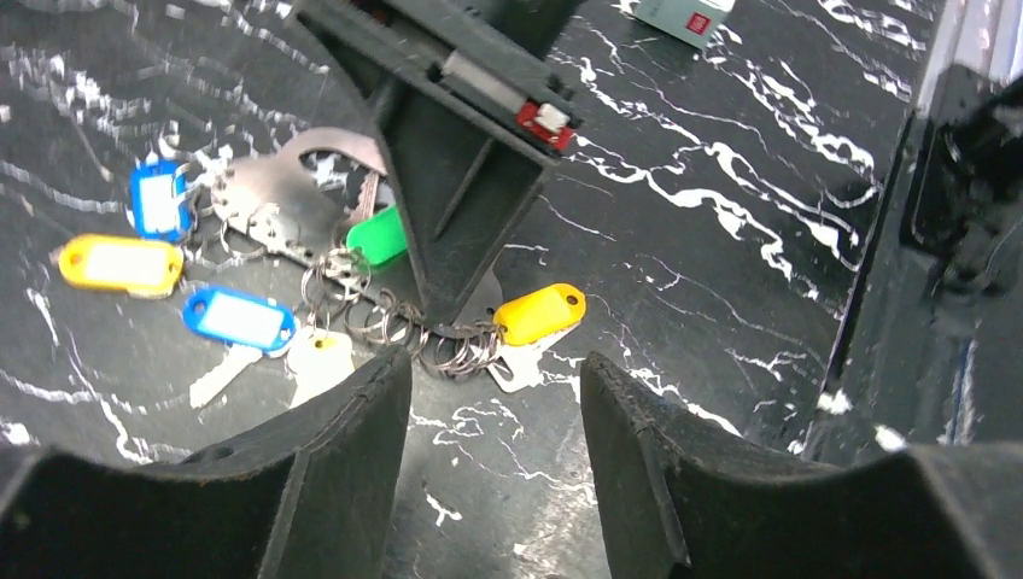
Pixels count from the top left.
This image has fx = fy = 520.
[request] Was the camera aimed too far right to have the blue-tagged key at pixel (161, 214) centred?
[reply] yes
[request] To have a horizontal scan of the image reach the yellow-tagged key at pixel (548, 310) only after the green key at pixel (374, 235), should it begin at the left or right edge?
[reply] left
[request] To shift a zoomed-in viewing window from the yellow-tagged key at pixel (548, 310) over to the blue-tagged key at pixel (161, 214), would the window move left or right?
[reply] left
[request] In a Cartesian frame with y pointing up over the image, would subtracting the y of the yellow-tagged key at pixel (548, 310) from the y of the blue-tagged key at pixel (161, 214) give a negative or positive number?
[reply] positive
